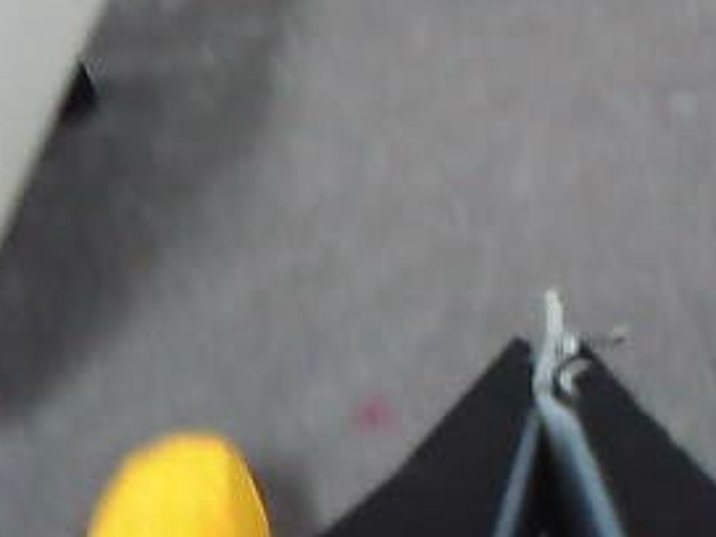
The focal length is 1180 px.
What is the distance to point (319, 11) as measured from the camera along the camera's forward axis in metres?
0.483

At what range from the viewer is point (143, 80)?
18.19 inches

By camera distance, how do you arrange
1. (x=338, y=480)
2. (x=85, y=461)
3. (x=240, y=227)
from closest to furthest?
(x=338, y=480) → (x=85, y=461) → (x=240, y=227)

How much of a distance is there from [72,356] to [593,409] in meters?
0.259

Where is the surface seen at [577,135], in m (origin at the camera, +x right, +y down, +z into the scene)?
(0.071, -0.043, 0.382)

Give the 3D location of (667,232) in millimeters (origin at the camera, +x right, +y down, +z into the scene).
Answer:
(89, -10, 337)

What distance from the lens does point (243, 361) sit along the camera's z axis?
1.095ft

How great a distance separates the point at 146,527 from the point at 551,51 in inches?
9.49

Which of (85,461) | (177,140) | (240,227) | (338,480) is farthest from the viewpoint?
(177,140)

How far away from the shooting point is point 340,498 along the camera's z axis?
0.960ft

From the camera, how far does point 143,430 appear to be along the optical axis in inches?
12.66

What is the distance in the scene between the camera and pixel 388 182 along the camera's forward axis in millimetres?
383

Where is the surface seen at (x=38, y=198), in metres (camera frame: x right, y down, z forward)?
(-0.103, -0.024, 0.413)

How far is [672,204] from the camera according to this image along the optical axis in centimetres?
34.7

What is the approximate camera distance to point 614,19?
435 millimetres

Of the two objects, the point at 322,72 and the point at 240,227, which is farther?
the point at 322,72

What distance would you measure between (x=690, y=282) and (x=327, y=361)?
101 millimetres

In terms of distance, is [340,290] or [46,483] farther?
[340,290]

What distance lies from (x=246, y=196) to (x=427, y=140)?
62 mm

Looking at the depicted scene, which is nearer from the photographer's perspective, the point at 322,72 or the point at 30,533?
the point at 30,533

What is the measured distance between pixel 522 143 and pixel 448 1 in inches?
4.29

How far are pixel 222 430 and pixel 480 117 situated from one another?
0.145 meters

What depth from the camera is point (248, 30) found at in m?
0.481
